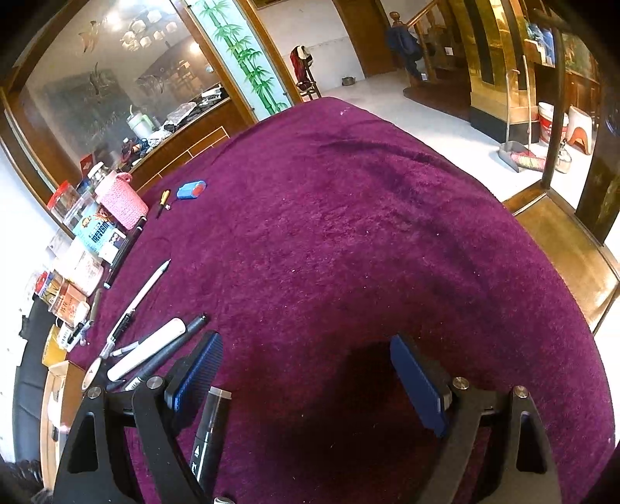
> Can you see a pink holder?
yes
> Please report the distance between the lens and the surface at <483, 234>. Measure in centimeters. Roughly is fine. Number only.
12
